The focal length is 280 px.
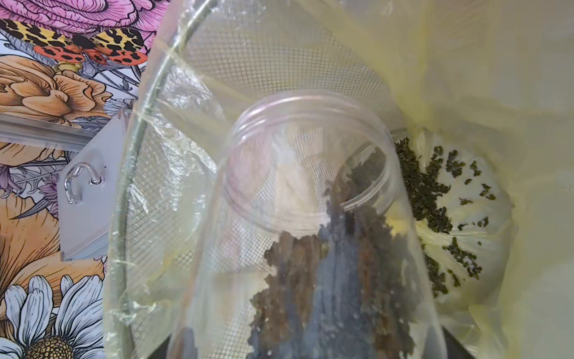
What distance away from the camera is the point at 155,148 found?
181 mm

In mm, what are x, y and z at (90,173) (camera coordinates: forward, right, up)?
(478, -314, 9)

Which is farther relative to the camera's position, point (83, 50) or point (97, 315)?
point (97, 315)

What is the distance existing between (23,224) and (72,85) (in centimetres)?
30.6

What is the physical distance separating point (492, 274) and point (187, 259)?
0.990 feet

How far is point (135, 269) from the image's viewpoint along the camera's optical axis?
18.8 centimetres

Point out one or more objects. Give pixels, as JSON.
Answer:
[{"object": "tea leaves", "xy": [328, 285]}]

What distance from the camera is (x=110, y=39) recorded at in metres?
0.399

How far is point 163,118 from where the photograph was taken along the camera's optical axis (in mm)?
176

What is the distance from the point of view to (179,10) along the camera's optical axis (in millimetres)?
151

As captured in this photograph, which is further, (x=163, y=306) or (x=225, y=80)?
(x=163, y=306)

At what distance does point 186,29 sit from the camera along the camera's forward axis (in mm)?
154

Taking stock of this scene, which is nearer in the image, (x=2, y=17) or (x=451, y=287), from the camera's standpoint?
(x=451, y=287)

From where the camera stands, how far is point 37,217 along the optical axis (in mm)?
621

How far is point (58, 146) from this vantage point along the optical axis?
662 millimetres

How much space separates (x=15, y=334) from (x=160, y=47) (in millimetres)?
687

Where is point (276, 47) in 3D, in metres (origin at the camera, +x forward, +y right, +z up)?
(0.156, -0.005, 0.069)

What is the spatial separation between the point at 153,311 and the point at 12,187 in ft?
2.032
